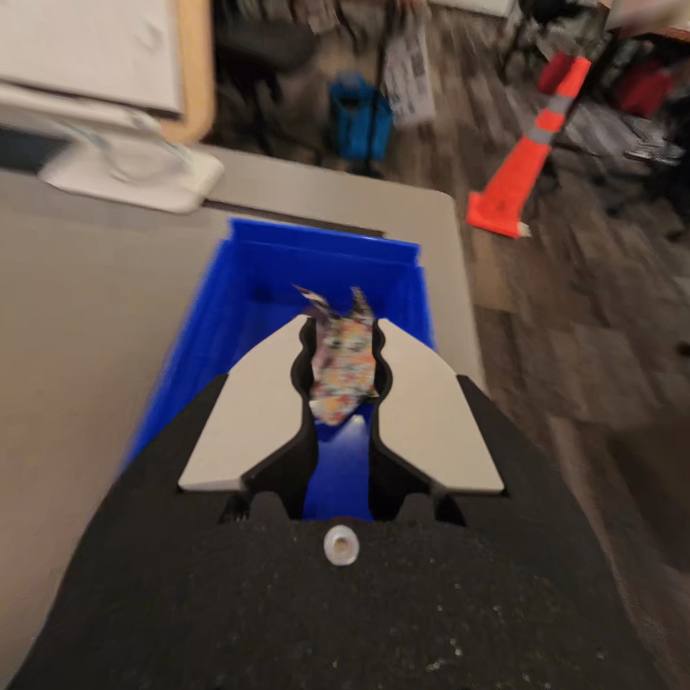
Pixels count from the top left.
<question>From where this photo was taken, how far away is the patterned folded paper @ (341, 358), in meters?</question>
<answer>0.323 m</answer>
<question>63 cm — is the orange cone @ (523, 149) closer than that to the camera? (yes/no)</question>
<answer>No</answer>
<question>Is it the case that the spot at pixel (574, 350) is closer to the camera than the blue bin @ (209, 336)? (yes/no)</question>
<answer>No</answer>
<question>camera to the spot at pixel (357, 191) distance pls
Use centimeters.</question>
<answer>54.5 cm</answer>
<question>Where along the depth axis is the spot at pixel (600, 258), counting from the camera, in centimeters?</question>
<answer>167.8 cm</answer>
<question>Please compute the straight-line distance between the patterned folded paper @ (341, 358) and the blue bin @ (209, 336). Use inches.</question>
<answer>5.4 in</answer>
